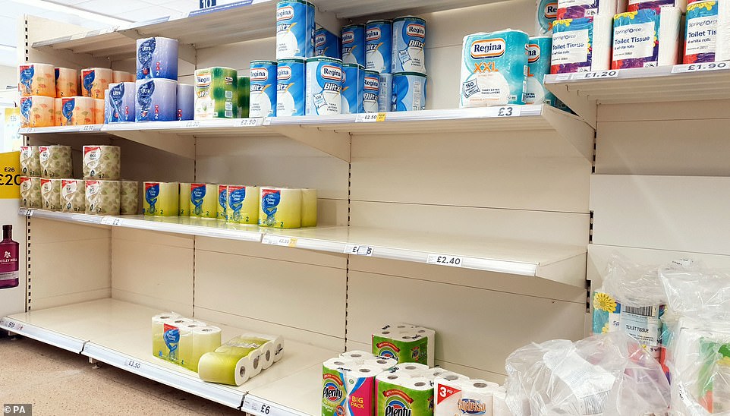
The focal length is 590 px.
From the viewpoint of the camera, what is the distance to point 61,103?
10.7ft

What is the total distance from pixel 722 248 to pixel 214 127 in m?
1.91

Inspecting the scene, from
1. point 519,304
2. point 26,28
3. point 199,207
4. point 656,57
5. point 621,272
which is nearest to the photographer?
point 656,57

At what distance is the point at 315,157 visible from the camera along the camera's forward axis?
9.17 feet

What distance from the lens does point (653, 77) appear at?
148 cm

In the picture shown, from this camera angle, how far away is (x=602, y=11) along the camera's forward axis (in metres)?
1.60

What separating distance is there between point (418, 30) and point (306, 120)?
573 millimetres

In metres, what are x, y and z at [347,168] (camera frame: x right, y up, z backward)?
(-0.08, 0.18, -2.68)

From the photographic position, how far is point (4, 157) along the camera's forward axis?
10.9 ft

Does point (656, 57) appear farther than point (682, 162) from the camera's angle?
No

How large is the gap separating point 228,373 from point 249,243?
931 millimetres

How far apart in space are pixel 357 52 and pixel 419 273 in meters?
0.96

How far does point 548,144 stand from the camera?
2152 millimetres

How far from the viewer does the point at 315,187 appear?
2.81m

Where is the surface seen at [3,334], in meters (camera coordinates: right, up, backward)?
(-2.14, -0.75, -3.46)

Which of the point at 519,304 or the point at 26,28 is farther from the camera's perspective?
the point at 26,28

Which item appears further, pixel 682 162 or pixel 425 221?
pixel 425 221

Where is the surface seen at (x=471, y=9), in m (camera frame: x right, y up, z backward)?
(0.42, 0.78, -2.30)

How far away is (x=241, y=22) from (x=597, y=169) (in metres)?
1.69

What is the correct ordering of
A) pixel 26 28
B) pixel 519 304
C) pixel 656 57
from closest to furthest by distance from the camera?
pixel 656 57, pixel 519 304, pixel 26 28

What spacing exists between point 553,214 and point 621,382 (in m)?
0.80

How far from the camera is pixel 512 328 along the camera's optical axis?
2.26 metres

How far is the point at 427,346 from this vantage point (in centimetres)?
231
